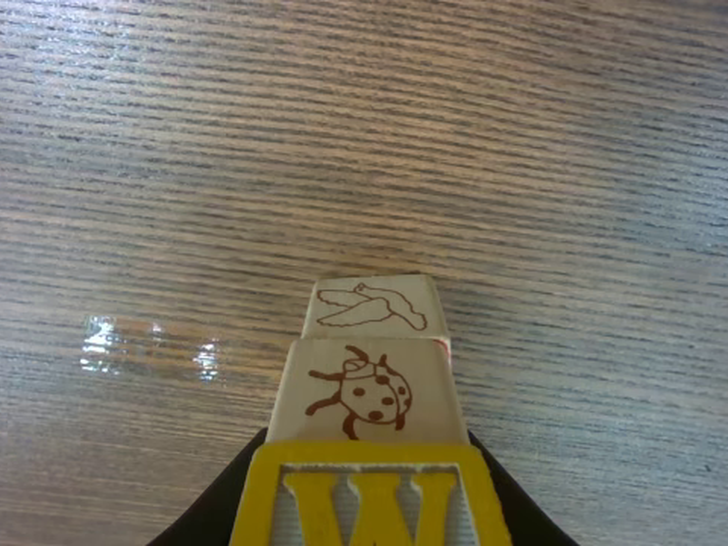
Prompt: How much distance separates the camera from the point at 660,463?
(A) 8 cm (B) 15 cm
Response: (B) 15 cm

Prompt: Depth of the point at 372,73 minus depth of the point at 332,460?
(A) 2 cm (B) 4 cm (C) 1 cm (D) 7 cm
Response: (B) 4 cm

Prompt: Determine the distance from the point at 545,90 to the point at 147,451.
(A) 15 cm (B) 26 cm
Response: (A) 15 cm

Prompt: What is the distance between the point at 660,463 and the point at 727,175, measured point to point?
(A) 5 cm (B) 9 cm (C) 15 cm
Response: (B) 9 cm

